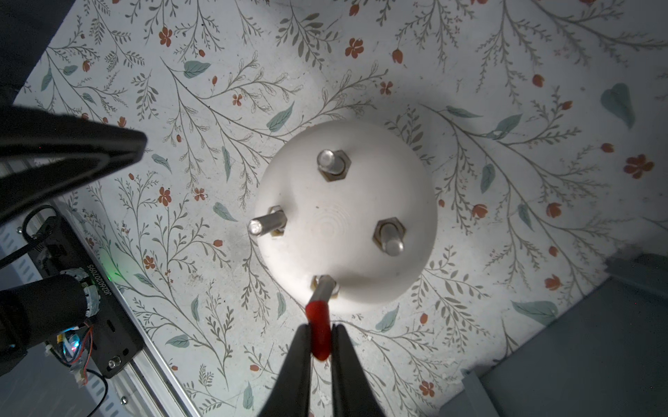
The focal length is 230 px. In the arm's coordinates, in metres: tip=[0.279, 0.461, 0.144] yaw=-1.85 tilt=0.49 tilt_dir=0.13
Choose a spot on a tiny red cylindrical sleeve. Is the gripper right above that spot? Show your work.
Tiny red cylindrical sleeve: pixel (316, 314)
Spot straight below the gripper: (325, 337)
Gap right in the picture: about -0.001 m
Gap up in the picture: about 0.014 m
Picture right, in the arm's axes = (cos(yaw), sin(yaw)) = (cos(-1.85), sin(-1.85)) = (-0.276, -0.961)
Picture up, in the arm's axes = (-sin(yaw), cos(yaw)) = (0.961, -0.276)
Move = gap right * picture right + gap up * picture up = -0.001 * (-0.276, -0.961) + 0.014 * (0.961, -0.276) = (0.014, -0.003) m
Goal = tip + move = (0.279, 0.461) + (0.014, -0.003) = (0.293, 0.458) m
Length of the move = sqrt(0.014^2 + (-0.003)^2) = 0.014 m
Lined up (within 0.02 m)? 0.014 < 0.02, so yes
